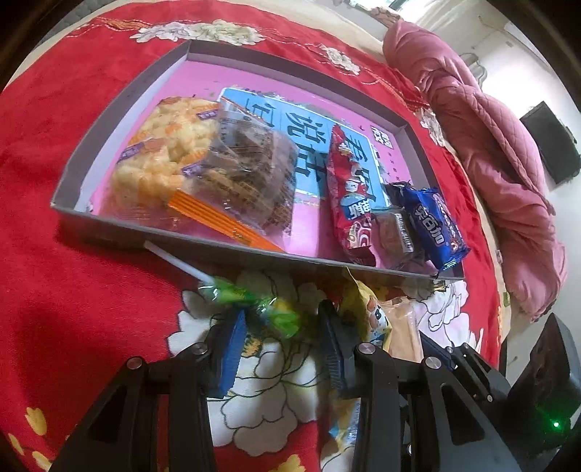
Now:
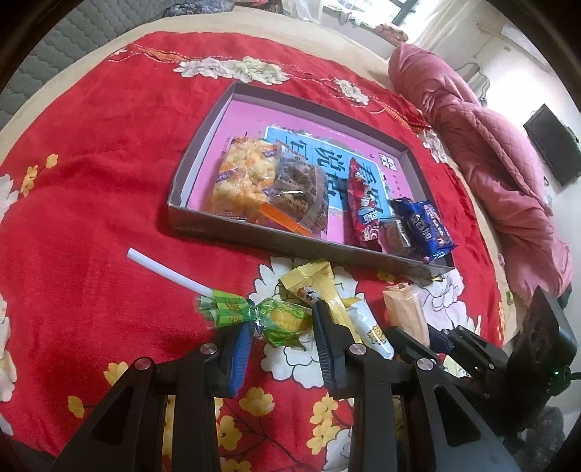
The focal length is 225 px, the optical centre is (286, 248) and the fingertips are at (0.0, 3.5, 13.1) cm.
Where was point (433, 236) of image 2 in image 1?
[445, 240]
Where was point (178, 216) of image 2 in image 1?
[67, 222]
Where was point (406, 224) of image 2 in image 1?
[409, 219]
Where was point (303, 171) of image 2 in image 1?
[252, 136]
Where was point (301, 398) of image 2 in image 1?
[248, 467]
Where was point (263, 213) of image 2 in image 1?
[176, 207]
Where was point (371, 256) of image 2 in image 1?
[355, 271]
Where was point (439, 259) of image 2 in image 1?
[449, 269]
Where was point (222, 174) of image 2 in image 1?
[128, 149]
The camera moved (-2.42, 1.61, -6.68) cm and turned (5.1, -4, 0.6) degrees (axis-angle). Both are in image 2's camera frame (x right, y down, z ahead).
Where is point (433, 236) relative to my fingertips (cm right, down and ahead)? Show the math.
Same point in image 1: (445, 240)
Lens distortion: significant, but it mostly cancels in the depth
Without the rotation = (445, 240) rotated by (-5.1, 4, -0.6) degrees = (470, 258)
Parallax in x = 470 - 433 = 37 px
Pixels from centre = 470 - 286 = 184 px
Depth = (focal length · move right - pixels from centre · move ahead) / parallax = (225 · (-2.42) - 184 · (-6.68)) / 37 = (-544.5 - (-1229.12)) / 37 = 684.62 / 37 = 18.5 cm
Right of the camera ≈ 14.3 cm
Down from the camera ≈ -1.2 cm
From the fingertips = (right, down, depth) - fingertips = (14.3, -1.2, 18.5) - (0.0, 3.5, 13.1) = (14.3, -4.7, 5.4) cm
If I closed now, would that point be between the fingertips? no
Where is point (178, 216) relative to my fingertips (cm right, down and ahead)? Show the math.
Same point in image 1: (67, 222)
Lens distortion: too large to triangulate
Estimated depth ≈ 14.2 cm
Right of the camera ≈ -7.5 cm
Down from the camera ≈ -2.2 cm
From the fingertips = (right, down, depth) - fingertips = (-7.5, -2.2, 14.2) - (0.0, 3.5, 13.1) = (-7.5, -5.7, 1.1) cm
If I closed now, would that point be between the fingertips? no
